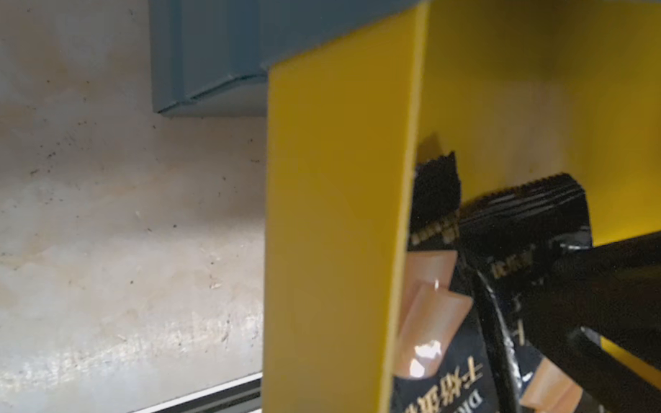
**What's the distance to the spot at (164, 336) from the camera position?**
Somewhere near 10.2 inches.

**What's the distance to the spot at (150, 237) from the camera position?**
Somewhere near 9.8 inches.

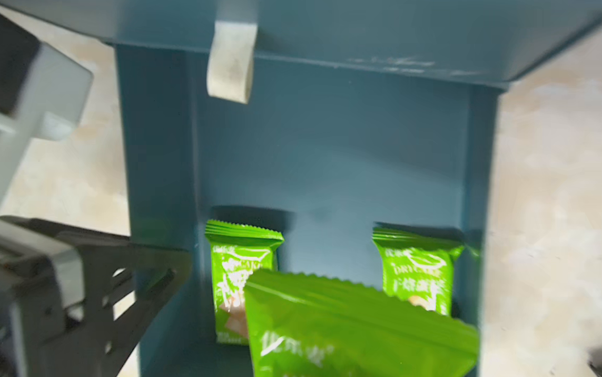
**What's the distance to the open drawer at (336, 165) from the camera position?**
Somewhere near 8.6 inches.

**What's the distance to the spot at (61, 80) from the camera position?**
Somewhere near 6.0 inches.

